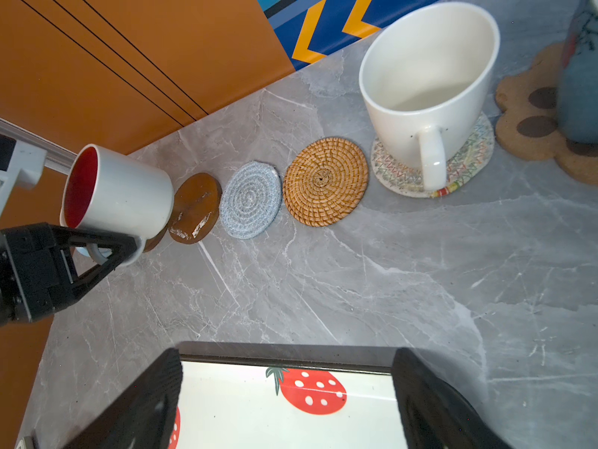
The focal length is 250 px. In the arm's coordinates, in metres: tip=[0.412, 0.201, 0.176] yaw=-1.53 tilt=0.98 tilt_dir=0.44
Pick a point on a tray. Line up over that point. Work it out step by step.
Tray: at (243, 420)
Spot straight below the gripper: (378, 343)
Gap right in the image ≈ -0.145 m
Gap up in the image ≈ -0.068 m
Image right, in the arm's axes = (cos(yaw), sin(yaw)) = (cos(-1.53), sin(-1.53)) = (0.041, -0.999)
Image up, in the arm's axes = (-sin(yaw), cos(yaw)) = (0.999, 0.041)
Move = gap right × image right + gap up × image up = -0.145 × (0.041, -0.999) + (-0.068) × (0.999, 0.041) = (-0.074, 0.142) m
Goal = tip + move = (0.412, 0.201) + (-0.074, 0.142) = (0.338, 0.343) m
Distance to move = √((-0.074)² + 0.142²) = 0.160 m
Already lined up (within 0.02 m)? 0.160 ≥ 0.02, so no
